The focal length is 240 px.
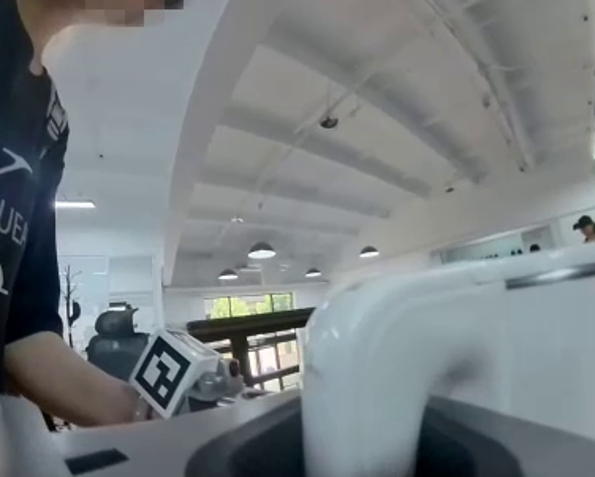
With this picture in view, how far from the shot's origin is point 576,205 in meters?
2.885

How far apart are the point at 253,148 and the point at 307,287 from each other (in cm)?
505.1

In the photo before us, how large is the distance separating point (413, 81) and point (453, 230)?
4.165 m

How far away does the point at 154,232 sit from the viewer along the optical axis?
546.6cm

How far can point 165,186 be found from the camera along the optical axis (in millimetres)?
4410

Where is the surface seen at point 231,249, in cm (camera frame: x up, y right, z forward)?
(-31.8, -203.0, 752.1)

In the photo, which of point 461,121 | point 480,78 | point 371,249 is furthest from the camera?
point 371,249

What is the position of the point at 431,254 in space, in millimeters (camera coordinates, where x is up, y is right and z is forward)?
(-375, 3653, 5848)

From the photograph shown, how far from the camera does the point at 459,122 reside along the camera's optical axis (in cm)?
334.5

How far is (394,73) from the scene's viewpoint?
271.9cm

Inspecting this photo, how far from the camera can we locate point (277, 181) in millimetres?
5616

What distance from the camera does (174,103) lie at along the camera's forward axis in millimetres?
2939

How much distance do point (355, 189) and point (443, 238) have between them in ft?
9.043

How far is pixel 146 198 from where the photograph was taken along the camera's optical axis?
461.8 centimetres

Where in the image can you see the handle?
(367, 389)

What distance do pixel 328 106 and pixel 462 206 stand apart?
14.336 feet

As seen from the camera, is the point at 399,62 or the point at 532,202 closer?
the point at 399,62

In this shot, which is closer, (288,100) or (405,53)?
(405,53)
